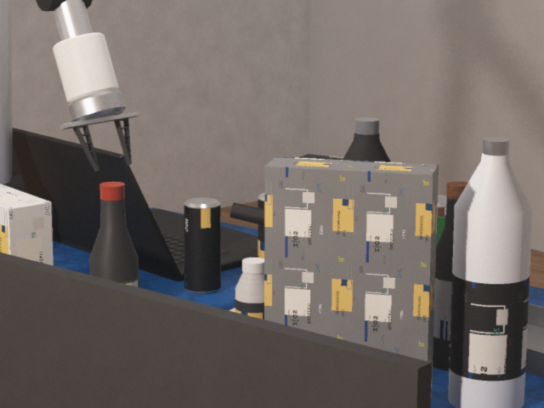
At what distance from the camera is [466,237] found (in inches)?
65.67

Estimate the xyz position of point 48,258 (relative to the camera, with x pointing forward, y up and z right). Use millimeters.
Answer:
(1880, -69, -282)

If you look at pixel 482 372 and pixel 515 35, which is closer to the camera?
pixel 482 372

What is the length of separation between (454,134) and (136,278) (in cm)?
345.7

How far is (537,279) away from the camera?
4.620 metres

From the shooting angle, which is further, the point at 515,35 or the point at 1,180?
the point at 515,35

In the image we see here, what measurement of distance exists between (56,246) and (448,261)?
83.0 centimetres

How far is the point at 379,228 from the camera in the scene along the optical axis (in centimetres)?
163.9

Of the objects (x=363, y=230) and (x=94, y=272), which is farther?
(x=94, y=272)

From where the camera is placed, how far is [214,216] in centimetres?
213.3

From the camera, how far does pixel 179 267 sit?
2.254 metres

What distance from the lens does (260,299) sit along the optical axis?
6.142ft

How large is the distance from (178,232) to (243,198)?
3138 mm

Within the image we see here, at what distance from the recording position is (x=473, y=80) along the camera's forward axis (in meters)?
5.063

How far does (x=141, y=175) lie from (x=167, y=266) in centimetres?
307.6

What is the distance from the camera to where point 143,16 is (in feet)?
16.905

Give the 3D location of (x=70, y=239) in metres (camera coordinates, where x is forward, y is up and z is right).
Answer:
(2.401, -0.057, -0.324)
